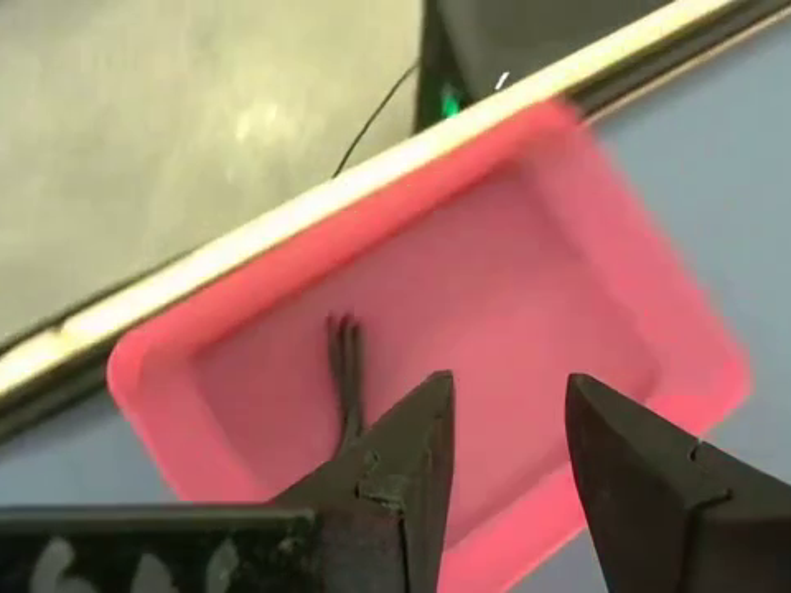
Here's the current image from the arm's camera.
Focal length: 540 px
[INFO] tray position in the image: x=625, y=280
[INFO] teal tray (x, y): Not visible.
